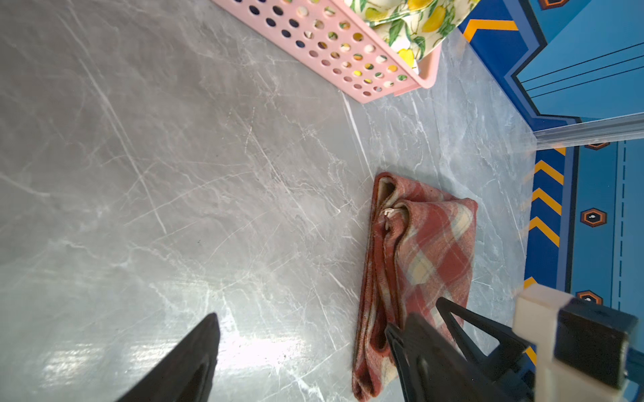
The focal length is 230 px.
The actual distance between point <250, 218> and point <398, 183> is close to 17cm.
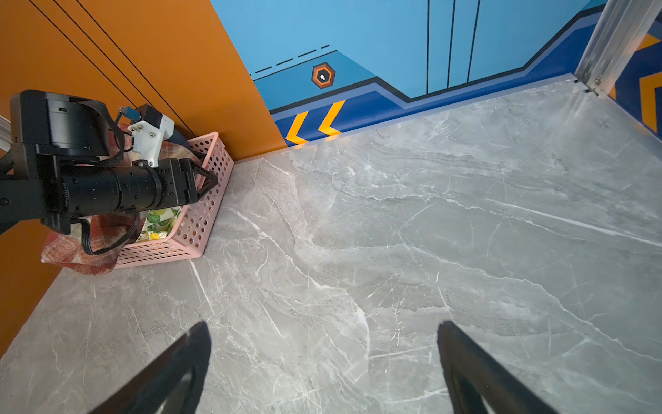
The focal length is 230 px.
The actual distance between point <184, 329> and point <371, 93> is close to 51cm.
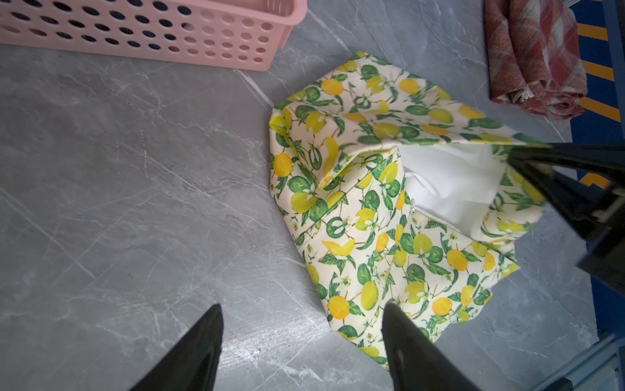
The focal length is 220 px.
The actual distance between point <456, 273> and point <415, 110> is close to 17cm.
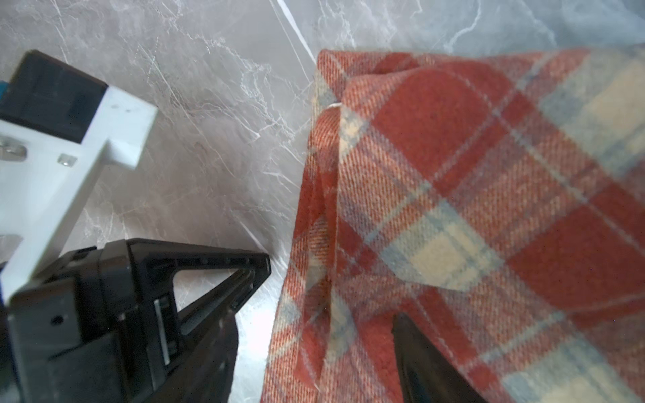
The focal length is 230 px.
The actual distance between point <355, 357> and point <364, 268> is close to 4cm.
